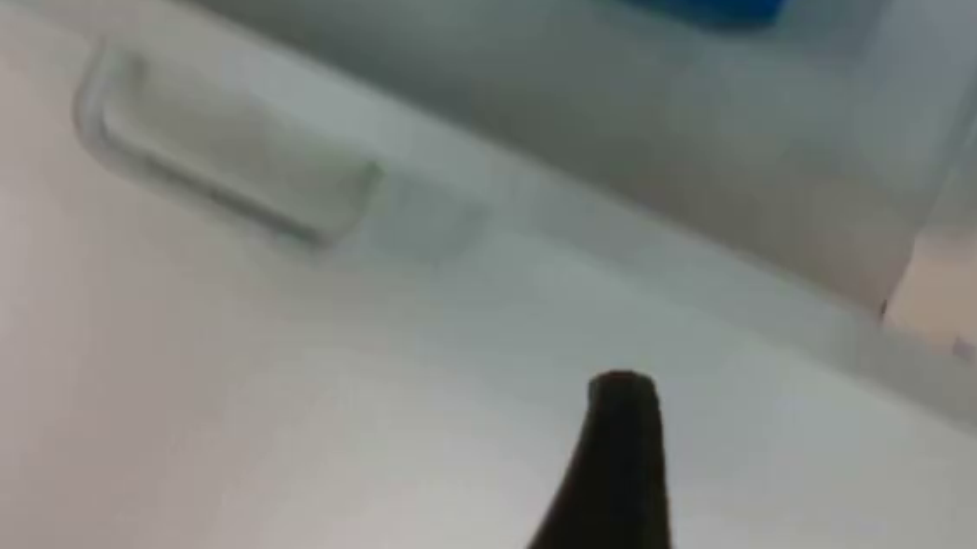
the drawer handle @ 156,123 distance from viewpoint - 25.4 centimetres
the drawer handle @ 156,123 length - 7.3 centimetres
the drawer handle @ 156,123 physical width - 2.8 centimetres
